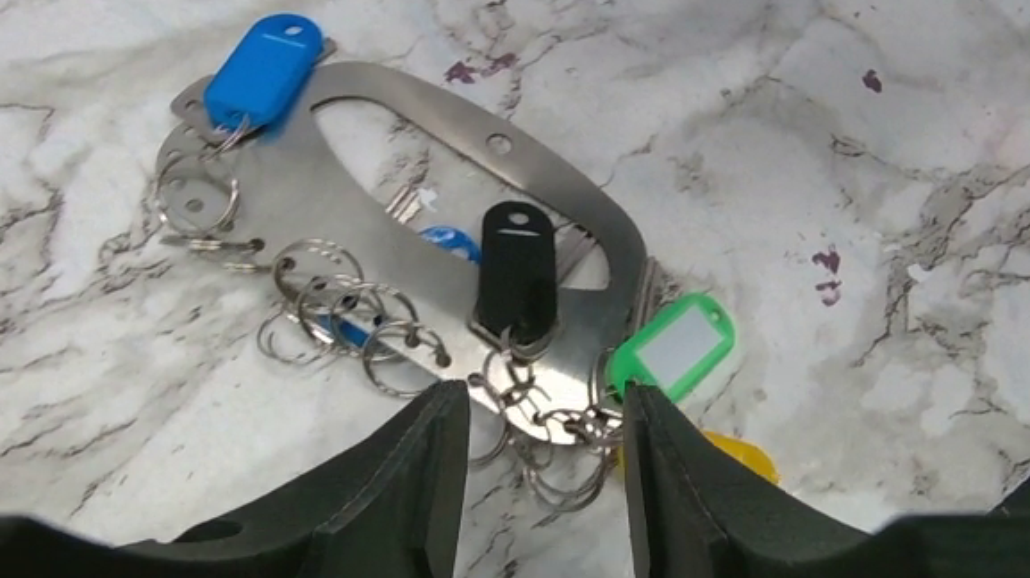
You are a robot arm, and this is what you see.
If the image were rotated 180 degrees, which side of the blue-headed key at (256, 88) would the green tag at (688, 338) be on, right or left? left
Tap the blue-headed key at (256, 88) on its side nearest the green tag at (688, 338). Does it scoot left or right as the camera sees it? left
